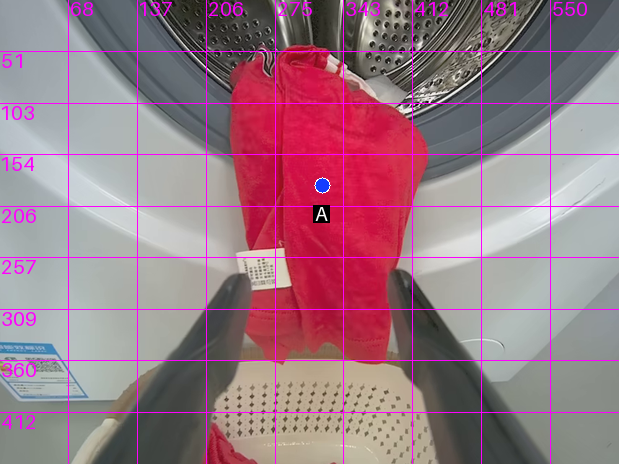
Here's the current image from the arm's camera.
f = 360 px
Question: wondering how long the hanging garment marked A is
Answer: 0.21 m.

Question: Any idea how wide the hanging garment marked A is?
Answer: 0.10 m.

